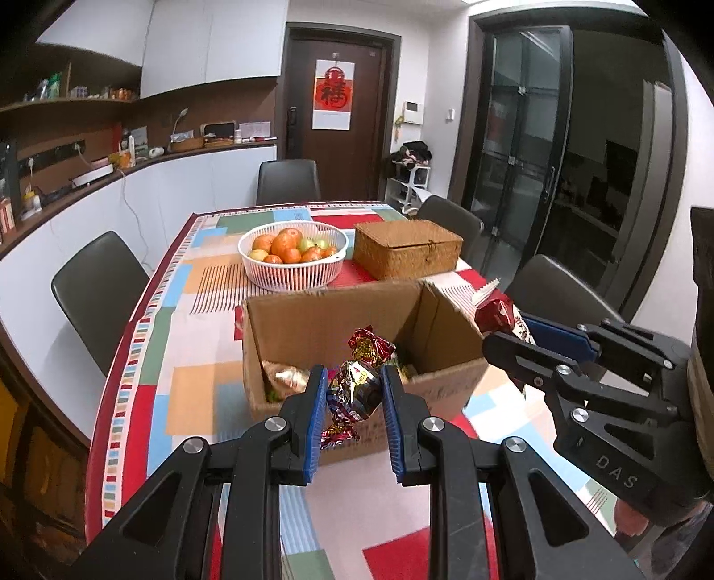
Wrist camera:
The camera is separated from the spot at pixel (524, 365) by 4.2 inches.
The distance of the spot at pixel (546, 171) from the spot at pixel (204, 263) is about 64.9 inches.
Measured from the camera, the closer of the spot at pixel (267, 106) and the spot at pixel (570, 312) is the spot at pixel (570, 312).
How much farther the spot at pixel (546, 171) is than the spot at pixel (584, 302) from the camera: 23.4 inches.
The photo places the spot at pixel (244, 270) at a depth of 24.9 inches.
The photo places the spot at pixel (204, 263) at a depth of 25.7 inches.
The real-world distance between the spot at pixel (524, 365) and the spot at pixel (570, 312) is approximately 25.1 inches.
